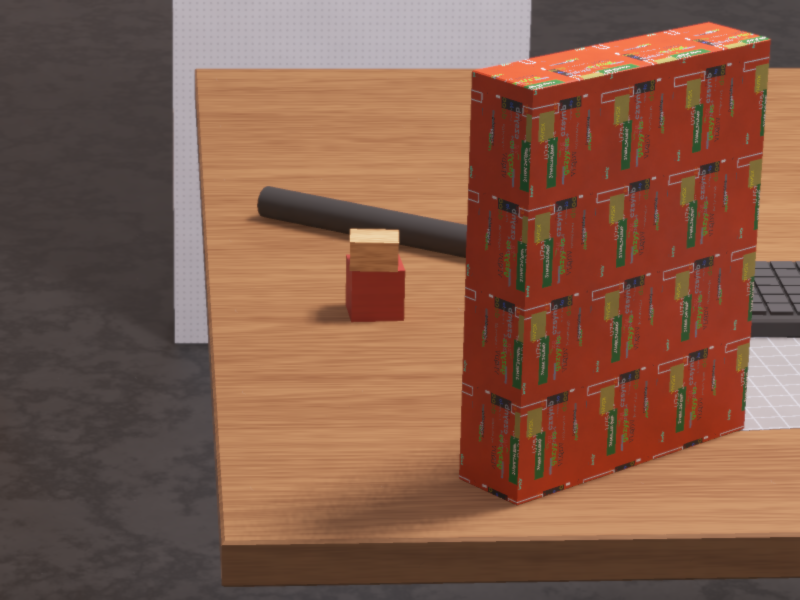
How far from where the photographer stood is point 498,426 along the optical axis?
166.7 cm

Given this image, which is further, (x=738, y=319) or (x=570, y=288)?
(x=738, y=319)

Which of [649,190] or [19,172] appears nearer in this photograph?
[649,190]

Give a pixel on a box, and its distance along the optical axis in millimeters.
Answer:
(609,256), 1664 millimeters

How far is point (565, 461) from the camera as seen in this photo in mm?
1687

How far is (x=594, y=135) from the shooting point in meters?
1.627

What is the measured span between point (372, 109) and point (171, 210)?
1.875 meters

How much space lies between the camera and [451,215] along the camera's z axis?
2.210 m

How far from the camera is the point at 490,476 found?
168.2 cm

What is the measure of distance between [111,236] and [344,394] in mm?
2418

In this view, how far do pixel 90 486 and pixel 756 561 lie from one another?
5.811 feet

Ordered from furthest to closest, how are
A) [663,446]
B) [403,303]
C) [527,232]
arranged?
[403,303], [663,446], [527,232]

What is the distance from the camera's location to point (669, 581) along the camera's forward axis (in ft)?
10.180

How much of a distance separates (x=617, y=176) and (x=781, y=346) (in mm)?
339

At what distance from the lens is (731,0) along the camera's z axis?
5784 millimetres

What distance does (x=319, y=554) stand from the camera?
5.315 feet

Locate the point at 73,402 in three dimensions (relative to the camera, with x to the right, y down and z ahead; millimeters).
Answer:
(-418, 131, 3572)

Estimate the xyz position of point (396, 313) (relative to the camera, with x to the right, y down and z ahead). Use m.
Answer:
(-0.002, 0.010, 1.972)
